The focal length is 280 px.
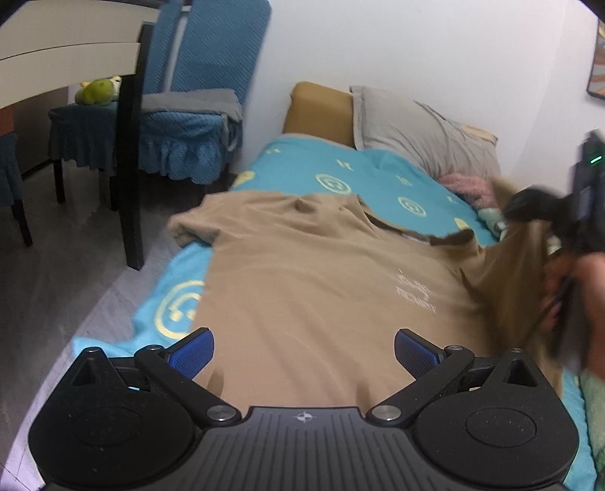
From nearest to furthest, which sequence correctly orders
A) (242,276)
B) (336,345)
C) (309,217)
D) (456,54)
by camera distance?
1. (336,345)
2. (242,276)
3. (309,217)
4. (456,54)

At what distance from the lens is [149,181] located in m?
1.120

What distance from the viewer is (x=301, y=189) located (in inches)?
20.22

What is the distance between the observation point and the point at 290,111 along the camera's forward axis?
36.80 inches

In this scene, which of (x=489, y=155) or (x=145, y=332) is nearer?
(x=145, y=332)

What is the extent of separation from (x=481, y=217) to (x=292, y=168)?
585 millimetres

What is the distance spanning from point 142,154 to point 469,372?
99.1 centimetres

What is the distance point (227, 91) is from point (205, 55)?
0.210 m

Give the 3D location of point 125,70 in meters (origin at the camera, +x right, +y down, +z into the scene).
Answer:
(-0.359, -0.390, 0.375)

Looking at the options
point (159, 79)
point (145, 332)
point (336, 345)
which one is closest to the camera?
point (145, 332)

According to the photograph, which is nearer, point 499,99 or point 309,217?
point 309,217

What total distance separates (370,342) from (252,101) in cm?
113.5

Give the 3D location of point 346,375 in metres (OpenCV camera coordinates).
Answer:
(0.036, 0.094, 0.225)

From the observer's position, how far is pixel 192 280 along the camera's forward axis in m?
0.285

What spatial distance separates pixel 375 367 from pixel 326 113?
3.031 ft

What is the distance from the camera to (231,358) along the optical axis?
0.710ft

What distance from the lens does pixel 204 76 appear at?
3.027ft

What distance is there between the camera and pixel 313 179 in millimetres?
559

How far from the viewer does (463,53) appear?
79.6 centimetres

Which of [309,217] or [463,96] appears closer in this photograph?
[309,217]

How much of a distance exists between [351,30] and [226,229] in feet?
3.437

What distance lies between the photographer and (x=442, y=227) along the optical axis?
59.1 centimetres

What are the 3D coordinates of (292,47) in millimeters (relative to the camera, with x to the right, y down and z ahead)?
(-49, -877, 887)
